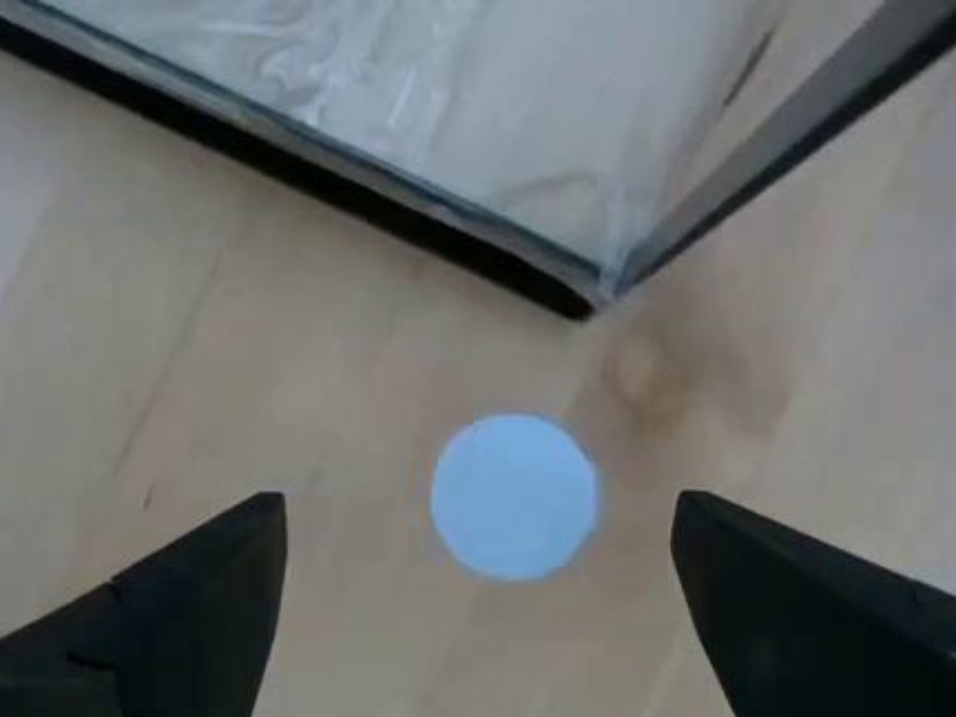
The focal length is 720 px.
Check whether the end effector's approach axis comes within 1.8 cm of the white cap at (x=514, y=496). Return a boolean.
true

